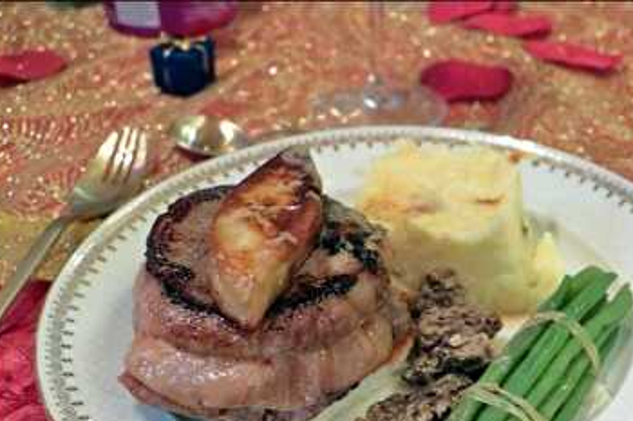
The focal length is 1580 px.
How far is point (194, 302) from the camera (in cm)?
57.1
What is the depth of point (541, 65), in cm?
86.7
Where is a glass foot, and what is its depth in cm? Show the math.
Position in the image: (378, 107)
Edge pixels: (311, 109), (445, 105)
Span in pixels = sqrt((445 - 311)**2 + (109 - 105)**2) = 134 px
Physical span ~ 7.1 cm
Depth = focal length * physical span / span in pixels = 1580 * 7.1 / 134 = 83.7 cm
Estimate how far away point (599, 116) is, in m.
0.82
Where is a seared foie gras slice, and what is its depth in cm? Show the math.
Position in the image: (264, 235)
Edge pixels: (228, 315), (299, 158)
Span in pixels = sqrt((299 - 228)**2 + (315 - 158)**2) = 172 px
Physical span ~ 6.3 cm
Depth = focal length * physical span / span in pixels = 1580 * 6.3 / 172 = 57.9 cm
